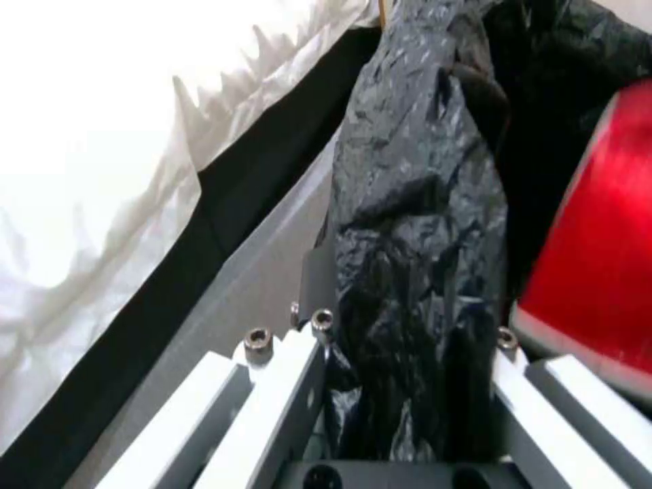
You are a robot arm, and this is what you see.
[INFO] point (31, 152) depth: 27.1 cm
[INFO] sensor-to-point (276, 166) distance: 63.8 cm
[INFO] point (75, 283)/point (611, 426) closer to camera: point (611, 426)
[INFO] line length point (611, 426) to point (63, 280): 36.5 cm
[INFO] more remote of point (63, 280) and point (634, 72): point (63, 280)
[INFO] depth reading for point (57, 111): 28.8 cm
[INFO] point (75, 283)–point (31, 152) distance: 9.0 cm
